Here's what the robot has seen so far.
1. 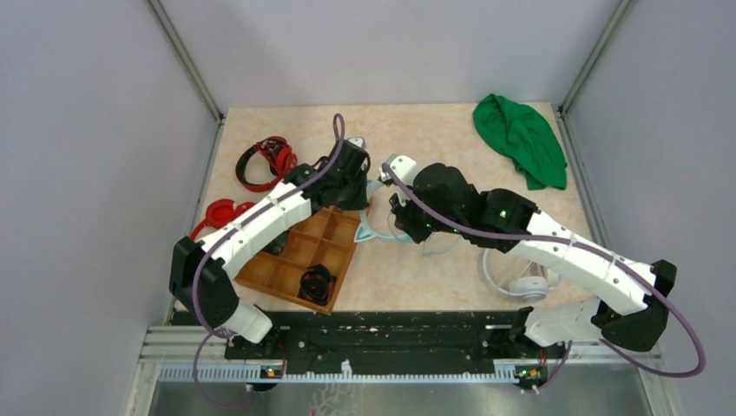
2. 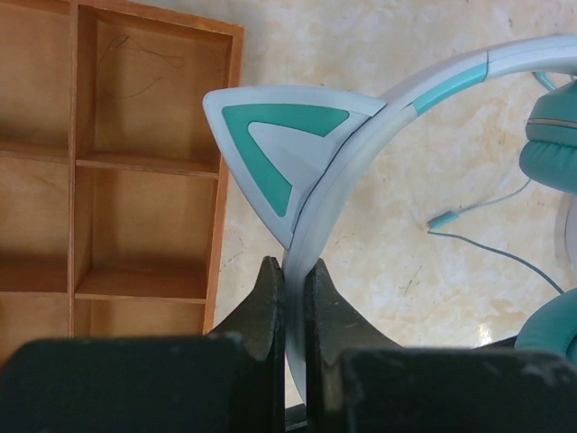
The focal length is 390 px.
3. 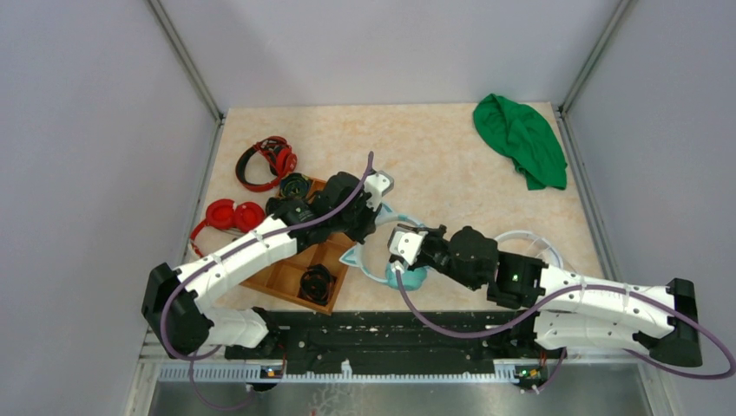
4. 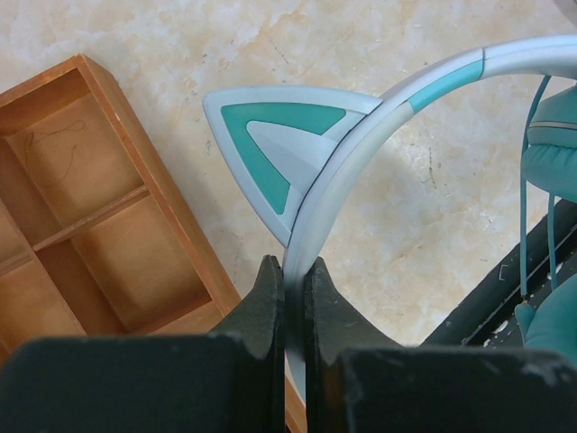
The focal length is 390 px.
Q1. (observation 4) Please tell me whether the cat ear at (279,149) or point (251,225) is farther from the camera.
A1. Point (251,225)

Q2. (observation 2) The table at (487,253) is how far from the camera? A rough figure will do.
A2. 36 centimeters

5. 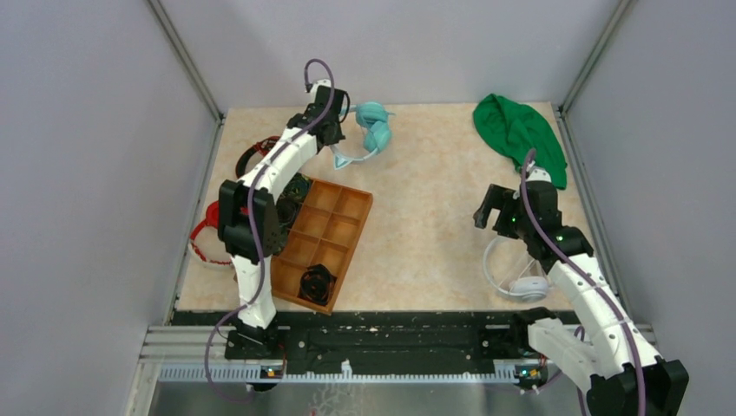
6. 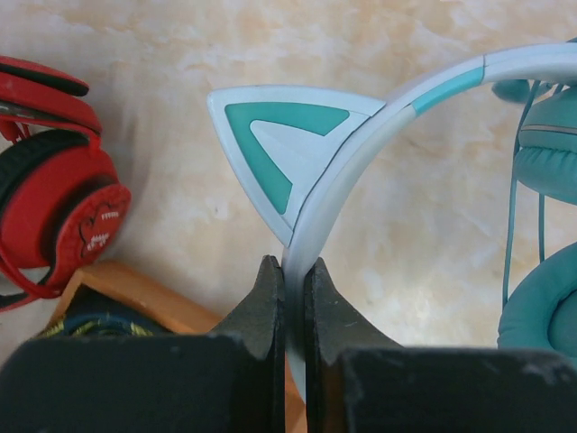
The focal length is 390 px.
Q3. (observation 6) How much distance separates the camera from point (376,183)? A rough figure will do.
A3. 29 centimeters

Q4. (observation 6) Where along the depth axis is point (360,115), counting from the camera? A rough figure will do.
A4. 11 centimeters

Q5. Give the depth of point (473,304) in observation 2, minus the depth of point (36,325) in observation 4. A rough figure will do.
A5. 8 centimeters

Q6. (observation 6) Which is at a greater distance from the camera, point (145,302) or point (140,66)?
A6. Point (140,66)

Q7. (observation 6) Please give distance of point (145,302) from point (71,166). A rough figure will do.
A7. 9 centimeters

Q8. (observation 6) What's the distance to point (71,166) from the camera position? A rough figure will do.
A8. 22 centimeters

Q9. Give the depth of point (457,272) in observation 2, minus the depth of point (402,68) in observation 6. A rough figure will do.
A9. 7 centimeters

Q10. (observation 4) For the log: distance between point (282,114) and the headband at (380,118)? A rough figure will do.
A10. 3 centimeters

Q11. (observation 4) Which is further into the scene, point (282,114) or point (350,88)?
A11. Point (350,88)

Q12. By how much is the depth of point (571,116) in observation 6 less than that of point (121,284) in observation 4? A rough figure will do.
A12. 18 centimeters

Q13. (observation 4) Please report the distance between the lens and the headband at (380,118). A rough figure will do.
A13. 11 centimeters

